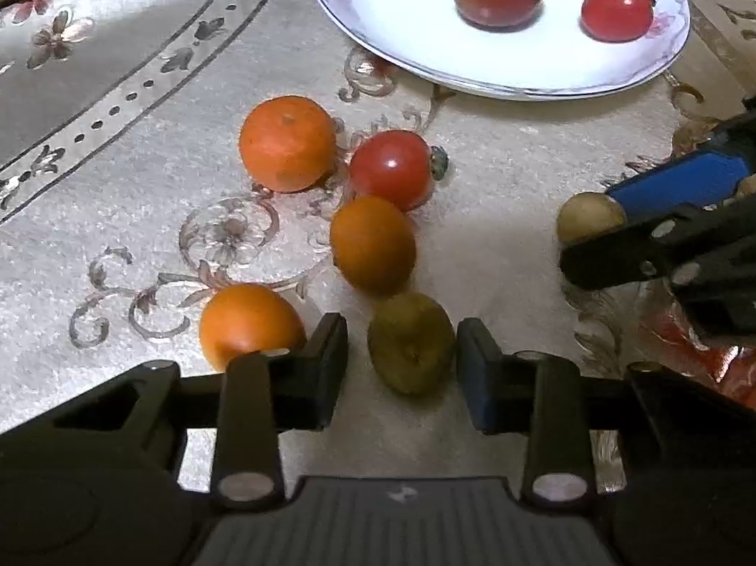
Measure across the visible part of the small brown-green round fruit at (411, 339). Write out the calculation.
Physical size ≈ 3.0 cm
Edges: (411, 292), (411, 395)
Size in the image = 395 - 292 = 103 px
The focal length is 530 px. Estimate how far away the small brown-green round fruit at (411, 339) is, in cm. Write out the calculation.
Depth = focal length · physical size / size in the image = 530 · 3.0 / 103 = 15.4 cm
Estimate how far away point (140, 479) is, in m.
0.06
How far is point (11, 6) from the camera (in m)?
0.25
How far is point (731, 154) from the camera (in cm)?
13.9
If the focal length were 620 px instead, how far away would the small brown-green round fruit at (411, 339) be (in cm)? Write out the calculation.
Depth = focal length · physical size / size in the image = 620 · 3.0 / 103 = 18.1 cm
